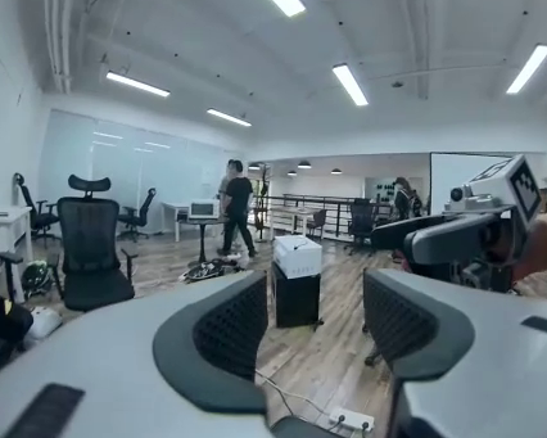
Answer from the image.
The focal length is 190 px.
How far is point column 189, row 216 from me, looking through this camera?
113.7in.
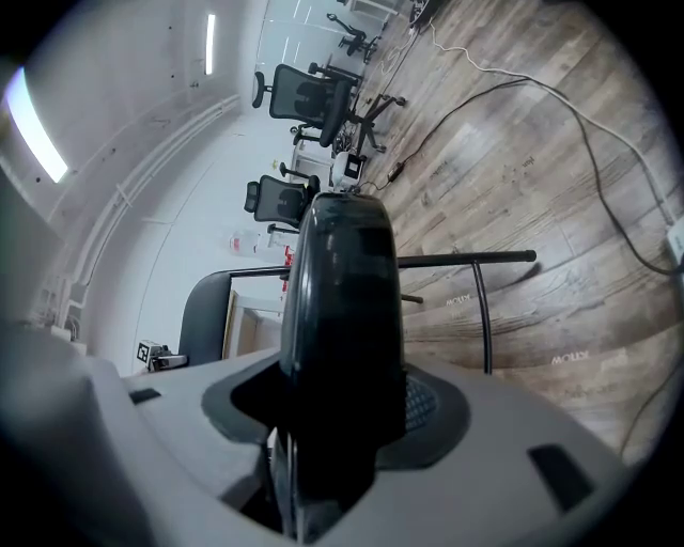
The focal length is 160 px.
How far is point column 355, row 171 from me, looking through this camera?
55.7in.
